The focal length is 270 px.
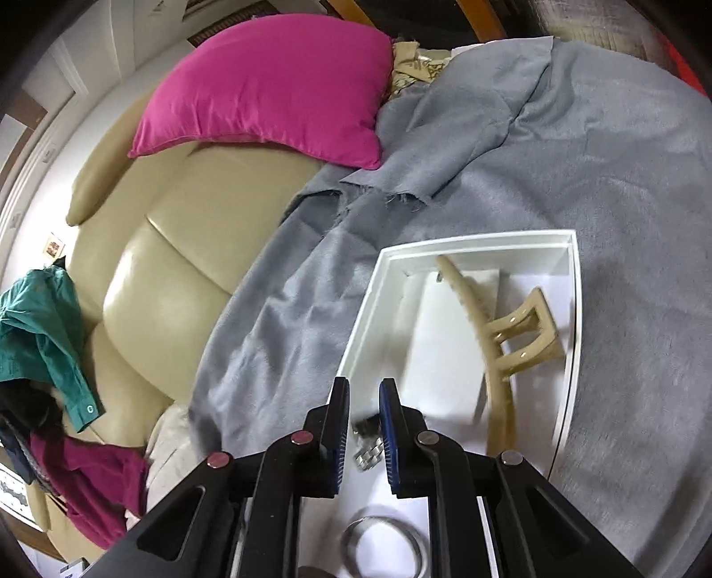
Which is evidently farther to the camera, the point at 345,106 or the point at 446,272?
the point at 345,106

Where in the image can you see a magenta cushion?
(267, 85)

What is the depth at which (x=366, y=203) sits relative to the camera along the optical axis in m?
0.27

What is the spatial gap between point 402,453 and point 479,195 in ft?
0.77

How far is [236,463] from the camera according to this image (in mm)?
71

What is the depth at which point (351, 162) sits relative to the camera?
28.5cm

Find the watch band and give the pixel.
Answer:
(370, 454)

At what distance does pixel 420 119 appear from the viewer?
27.9 cm

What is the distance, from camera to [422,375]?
16.9 cm

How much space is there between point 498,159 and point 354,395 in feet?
0.89

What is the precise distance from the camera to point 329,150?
277 mm

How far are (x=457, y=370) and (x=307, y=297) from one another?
0.606ft

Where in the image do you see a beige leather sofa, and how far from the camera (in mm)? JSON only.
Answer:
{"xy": [169, 249], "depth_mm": 313}

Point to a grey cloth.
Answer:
[601, 169]

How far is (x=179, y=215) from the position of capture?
31.2 centimetres

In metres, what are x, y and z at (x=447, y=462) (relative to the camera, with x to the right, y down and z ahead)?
(0.025, 0.043, 0.068)

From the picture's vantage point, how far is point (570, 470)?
93mm

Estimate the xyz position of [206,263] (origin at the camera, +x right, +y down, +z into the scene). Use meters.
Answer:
(-0.207, -0.068, 0.323)

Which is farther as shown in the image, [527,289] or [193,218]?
[193,218]

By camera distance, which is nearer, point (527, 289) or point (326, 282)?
point (527, 289)

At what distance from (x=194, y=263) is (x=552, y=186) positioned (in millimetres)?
420
